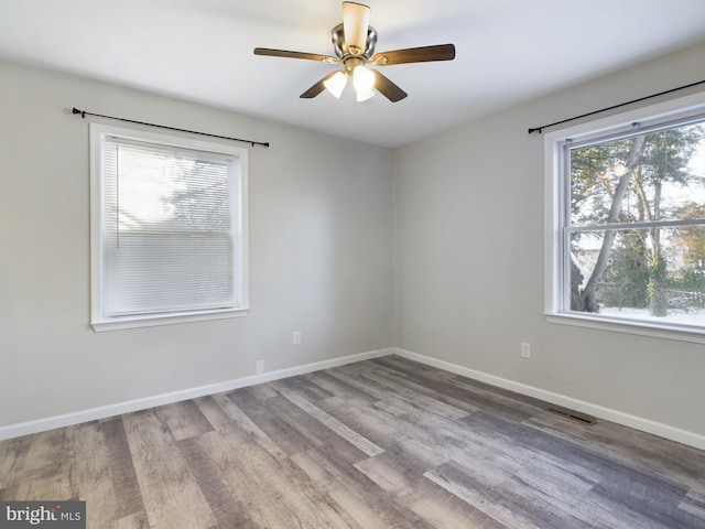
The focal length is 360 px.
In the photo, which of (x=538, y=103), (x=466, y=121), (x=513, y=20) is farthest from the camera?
(x=466, y=121)

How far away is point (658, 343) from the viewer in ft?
8.07

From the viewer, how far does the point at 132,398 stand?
2.88 metres

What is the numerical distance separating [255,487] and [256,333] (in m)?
1.71

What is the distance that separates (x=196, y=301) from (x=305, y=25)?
2.36m

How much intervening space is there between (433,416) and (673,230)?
7.04ft

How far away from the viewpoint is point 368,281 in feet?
14.2

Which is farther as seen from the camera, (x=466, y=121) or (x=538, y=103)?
(x=466, y=121)

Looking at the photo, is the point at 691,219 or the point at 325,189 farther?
the point at 325,189

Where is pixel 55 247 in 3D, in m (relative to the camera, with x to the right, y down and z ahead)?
(-2.15, -0.12, 2.60)

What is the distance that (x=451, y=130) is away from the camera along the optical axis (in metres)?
3.78

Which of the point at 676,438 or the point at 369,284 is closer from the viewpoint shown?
the point at 676,438

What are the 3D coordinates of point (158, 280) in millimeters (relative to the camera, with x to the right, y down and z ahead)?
(-1650, 136, 3037)

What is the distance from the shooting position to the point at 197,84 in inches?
110

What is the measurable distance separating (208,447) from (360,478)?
3.40 feet

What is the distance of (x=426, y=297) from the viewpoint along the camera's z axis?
162 inches

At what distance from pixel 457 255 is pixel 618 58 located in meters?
1.99

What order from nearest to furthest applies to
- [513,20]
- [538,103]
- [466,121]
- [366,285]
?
1. [513,20]
2. [538,103]
3. [466,121]
4. [366,285]

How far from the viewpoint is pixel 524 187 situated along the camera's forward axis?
3.18 m

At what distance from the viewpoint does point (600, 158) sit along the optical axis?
9.33 feet

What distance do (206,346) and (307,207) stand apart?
1.70 meters

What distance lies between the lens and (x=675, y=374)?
239cm

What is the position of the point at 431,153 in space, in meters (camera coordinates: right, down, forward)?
(0.88, -1.24, 4.02)
